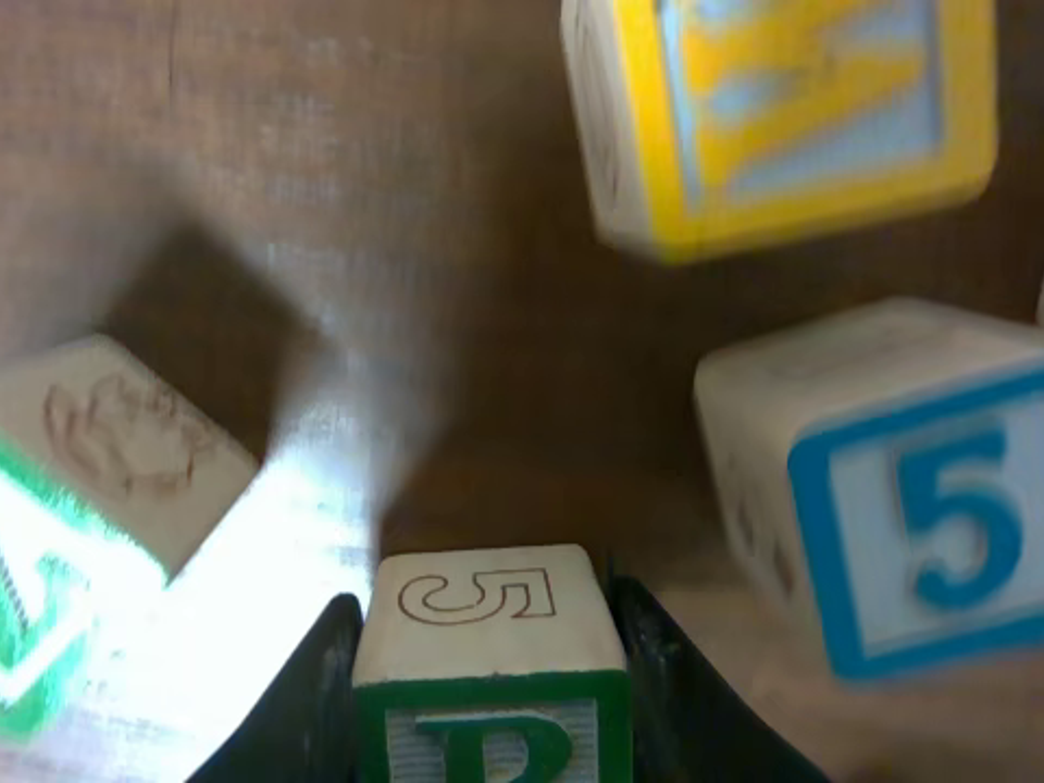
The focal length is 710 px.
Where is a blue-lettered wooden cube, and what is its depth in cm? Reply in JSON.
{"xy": [905, 420], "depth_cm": 6.6}
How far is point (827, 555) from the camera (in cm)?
6.9
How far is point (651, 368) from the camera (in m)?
0.095
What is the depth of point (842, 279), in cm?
9.2
